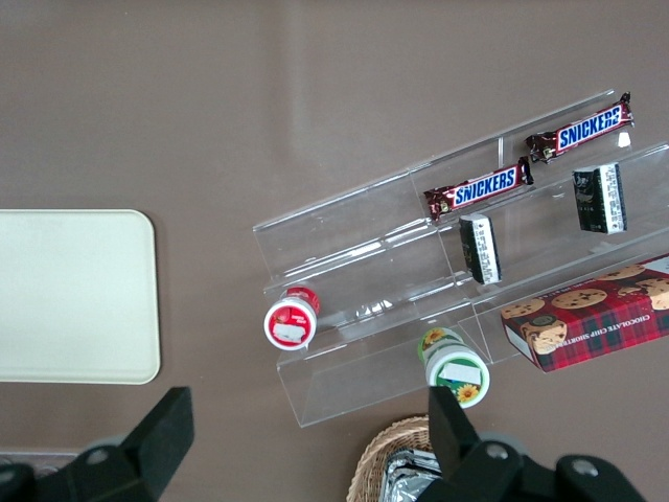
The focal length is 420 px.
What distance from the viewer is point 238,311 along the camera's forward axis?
1.963 feet

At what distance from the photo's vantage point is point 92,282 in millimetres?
605

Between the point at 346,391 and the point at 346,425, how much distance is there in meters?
0.13

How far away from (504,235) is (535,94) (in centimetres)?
18.9

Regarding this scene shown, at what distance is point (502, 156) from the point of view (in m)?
0.56

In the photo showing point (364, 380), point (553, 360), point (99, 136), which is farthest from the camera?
point (99, 136)

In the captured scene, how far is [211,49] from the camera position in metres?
0.56

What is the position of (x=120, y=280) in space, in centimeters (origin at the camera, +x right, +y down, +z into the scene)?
(-31.7, 4.7, 60.0)

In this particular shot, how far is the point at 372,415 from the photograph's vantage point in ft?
2.00

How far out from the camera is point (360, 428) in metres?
0.61

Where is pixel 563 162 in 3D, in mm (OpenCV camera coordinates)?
(292, -112, 546)

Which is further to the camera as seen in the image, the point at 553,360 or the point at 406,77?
the point at 406,77

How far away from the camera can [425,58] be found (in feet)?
1.80

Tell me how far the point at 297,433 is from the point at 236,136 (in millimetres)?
439

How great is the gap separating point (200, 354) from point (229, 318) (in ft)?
0.23

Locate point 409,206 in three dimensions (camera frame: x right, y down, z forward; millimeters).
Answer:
(94, -57, 571)

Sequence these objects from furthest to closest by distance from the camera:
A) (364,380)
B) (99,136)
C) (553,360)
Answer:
1. (99,136)
2. (364,380)
3. (553,360)

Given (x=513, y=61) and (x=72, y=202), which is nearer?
(x=513, y=61)

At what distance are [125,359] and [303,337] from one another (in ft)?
1.13

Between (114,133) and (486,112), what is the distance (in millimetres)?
508

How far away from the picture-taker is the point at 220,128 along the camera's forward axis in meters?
0.57

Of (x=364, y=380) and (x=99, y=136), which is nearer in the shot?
(x=364, y=380)

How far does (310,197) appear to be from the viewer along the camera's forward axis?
57.3 cm
